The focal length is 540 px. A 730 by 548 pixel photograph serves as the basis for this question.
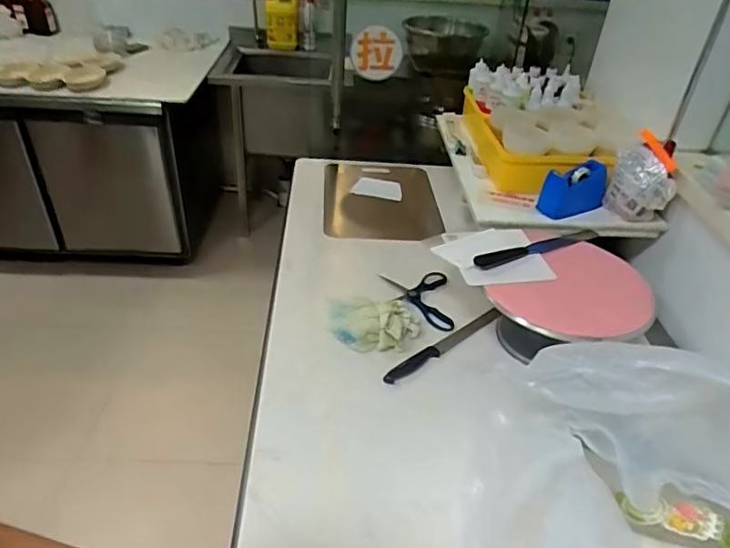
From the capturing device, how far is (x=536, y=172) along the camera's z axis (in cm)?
114.9

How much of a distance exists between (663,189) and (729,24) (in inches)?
11.85

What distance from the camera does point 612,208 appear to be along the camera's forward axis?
3.547 feet

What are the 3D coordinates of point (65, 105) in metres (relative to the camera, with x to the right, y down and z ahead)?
(-1.123, -0.632, 2.013)

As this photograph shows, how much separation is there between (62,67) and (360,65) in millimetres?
1438

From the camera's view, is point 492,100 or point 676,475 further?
point 492,100

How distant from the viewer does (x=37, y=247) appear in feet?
7.83

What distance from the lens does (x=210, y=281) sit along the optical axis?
2.77 meters

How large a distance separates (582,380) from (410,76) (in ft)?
7.49

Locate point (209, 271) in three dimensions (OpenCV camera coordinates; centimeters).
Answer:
(-79.6, -1.2, 275.7)

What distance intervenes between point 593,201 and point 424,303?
0.40m

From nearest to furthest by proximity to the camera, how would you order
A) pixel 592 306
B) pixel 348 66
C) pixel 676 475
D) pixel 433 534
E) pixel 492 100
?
pixel 676 475 < pixel 433 534 < pixel 592 306 < pixel 492 100 < pixel 348 66

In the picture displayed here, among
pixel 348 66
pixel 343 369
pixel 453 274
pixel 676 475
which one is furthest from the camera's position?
pixel 348 66

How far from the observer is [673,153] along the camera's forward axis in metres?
1.03

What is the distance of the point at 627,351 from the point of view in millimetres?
561

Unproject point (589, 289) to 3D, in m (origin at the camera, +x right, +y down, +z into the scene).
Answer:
(0.421, 0.030, 1.007)

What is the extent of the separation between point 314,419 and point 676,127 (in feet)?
2.96

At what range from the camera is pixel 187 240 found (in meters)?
2.51

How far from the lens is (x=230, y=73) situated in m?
2.48

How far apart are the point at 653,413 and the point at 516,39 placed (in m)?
2.12

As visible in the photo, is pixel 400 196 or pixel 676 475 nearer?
pixel 676 475

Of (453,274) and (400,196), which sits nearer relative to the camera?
(453,274)

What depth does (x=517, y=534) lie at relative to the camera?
24.64 inches
